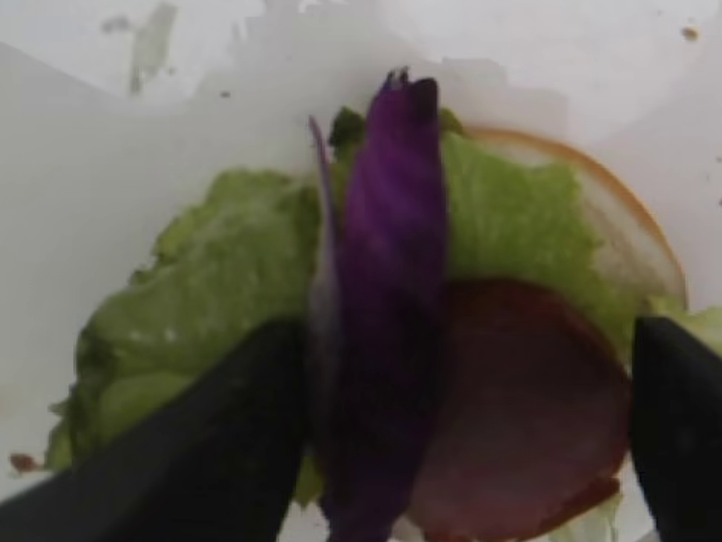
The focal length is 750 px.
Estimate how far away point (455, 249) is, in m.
0.127
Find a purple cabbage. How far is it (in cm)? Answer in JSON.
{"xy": [382, 405], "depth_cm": 11.6}
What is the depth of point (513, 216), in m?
0.129
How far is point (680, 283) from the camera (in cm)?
15.5
